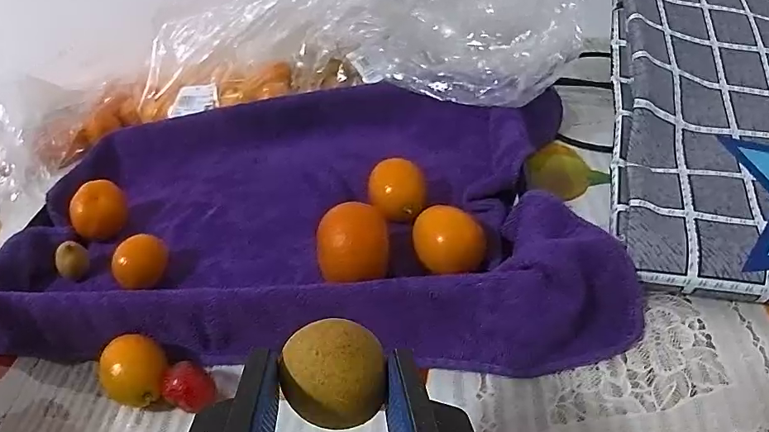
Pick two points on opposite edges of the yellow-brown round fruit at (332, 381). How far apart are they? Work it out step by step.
Physical size ≈ 2.6 cm
Edges: (332, 319), (332, 429)
Size in the image = 429 − 319 = 110 px
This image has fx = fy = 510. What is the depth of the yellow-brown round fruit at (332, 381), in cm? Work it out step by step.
Distance from the camera = focal length × physical size / size in the image = 510 × 2.6 / 110 = 12.1 cm
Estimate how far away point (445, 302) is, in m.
0.19
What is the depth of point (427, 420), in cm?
8.8
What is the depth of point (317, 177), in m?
0.32
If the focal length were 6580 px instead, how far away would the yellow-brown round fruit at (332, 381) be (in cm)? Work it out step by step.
Distance from the camera = focal length × physical size / size in the image = 6580 × 2.6 / 110 = 155.5 cm
